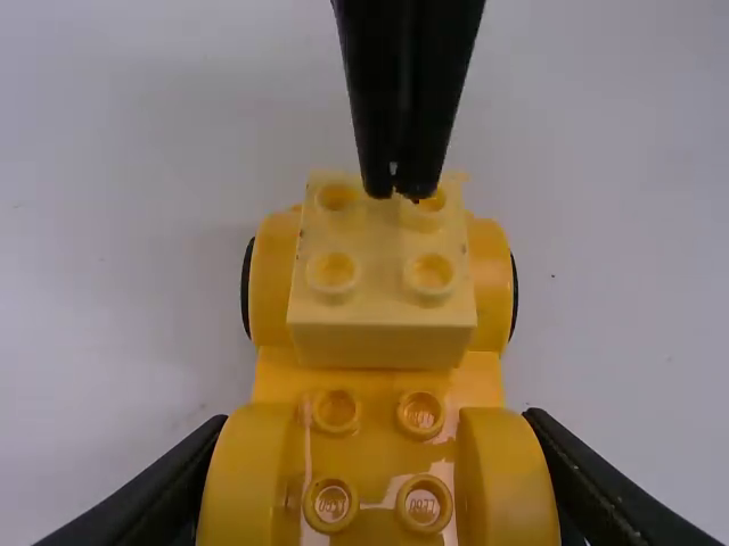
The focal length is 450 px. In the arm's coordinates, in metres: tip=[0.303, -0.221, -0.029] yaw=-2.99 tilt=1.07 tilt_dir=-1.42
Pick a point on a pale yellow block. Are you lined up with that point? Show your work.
Pale yellow block: at (381, 334)
Spot straight below the gripper: (376, 438)
Error right in the image: about 0.001 m
Error up in the image: about 0.012 m
Image right, in the arm's axes = (cos(yaw), sin(yaw)) = (cos(-2.99), sin(-2.99)) = (-0.989, -0.151)
Image up, in the arm's axes = (-sin(yaw), cos(yaw)) = (0.151, -0.989)
Move = error right * image right + error up * image up = 0.001 * (-0.989, -0.151) + 0.012 * (0.151, -0.989) = (0.001, -0.012) m
Goal = tip + move = (0.303, -0.221) + (0.001, -0.012) = (0.304, -0.233) m
Length of the move = sqrt(0.001^2 + (-0.012)^2) = 0.012 m
Lined up (within 0.02 m)? 0.012 < 0.02, so yes
